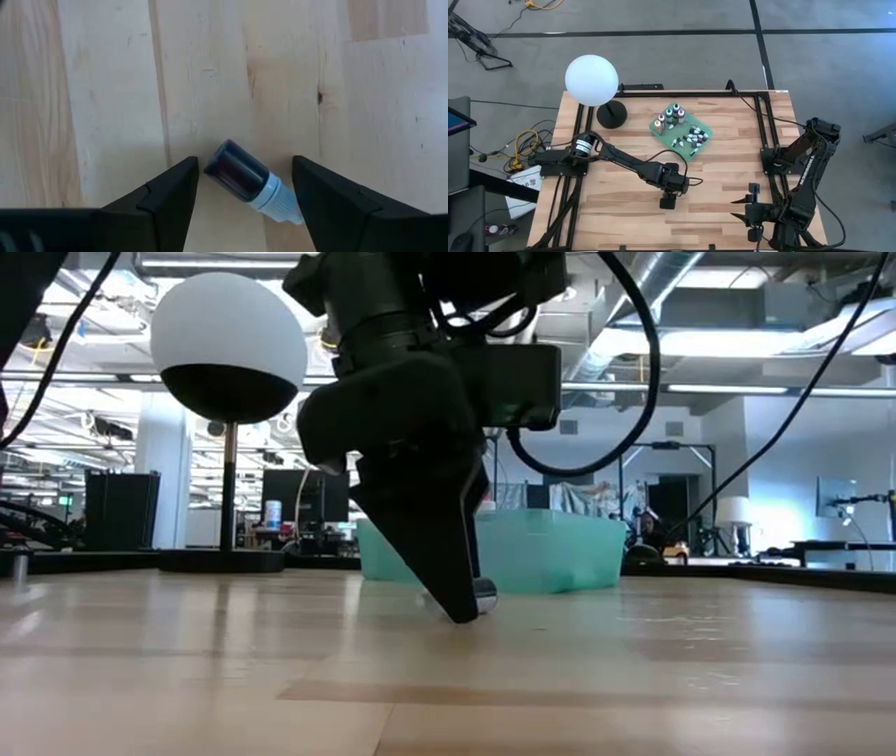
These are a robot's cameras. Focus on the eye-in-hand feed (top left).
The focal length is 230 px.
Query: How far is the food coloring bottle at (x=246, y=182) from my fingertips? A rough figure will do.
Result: Something like 2 cm.
